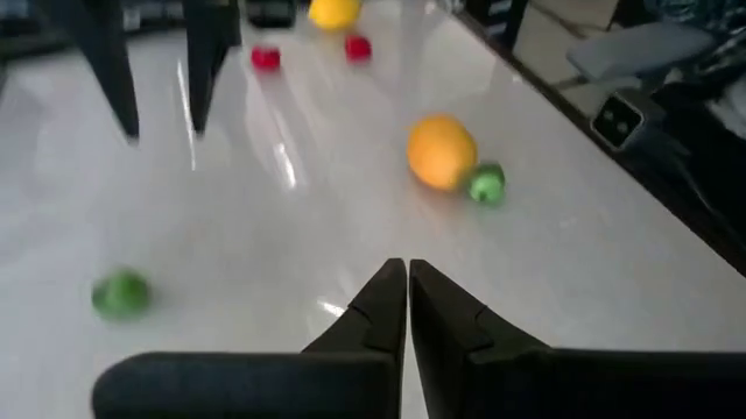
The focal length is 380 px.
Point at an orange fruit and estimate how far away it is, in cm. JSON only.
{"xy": [441, 147], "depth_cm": 30.7}
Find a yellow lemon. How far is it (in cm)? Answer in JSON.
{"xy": [338, 19], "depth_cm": 49.5}
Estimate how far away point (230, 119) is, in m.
0.408
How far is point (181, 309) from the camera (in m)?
0.278
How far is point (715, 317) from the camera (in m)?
0.267
